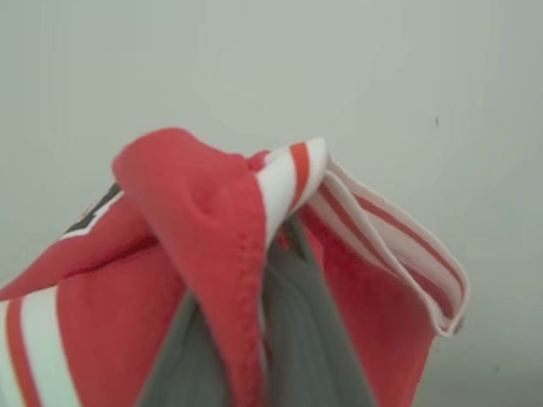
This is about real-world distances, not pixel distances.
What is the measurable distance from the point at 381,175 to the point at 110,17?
35.4 cm

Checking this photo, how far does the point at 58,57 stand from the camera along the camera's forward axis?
1.482 ft

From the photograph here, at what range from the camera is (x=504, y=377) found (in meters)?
0.581

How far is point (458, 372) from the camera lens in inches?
22.76

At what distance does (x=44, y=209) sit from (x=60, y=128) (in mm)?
108

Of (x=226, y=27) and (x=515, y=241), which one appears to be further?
(x=515, y=241)

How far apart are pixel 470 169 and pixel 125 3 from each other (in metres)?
0.430

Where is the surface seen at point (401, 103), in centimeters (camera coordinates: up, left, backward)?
(11.1, -14.5, -46.8)

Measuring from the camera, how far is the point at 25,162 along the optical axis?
491 millimetres

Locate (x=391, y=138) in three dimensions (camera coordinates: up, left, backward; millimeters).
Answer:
(74, -137, -480)

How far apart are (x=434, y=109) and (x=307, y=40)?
0.161 m

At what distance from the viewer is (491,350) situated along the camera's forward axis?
56.8 centimetres

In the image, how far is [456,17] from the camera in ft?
1.444

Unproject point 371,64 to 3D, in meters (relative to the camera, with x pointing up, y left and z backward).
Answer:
(0.152, -0.109, -0.455)

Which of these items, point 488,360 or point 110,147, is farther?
point 488,360

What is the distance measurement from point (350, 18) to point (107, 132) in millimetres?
303

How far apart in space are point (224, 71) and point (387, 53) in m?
0.178

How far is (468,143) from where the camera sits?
48.1 cm

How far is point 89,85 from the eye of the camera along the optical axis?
46.2 centimetres

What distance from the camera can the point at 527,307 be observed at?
547mm
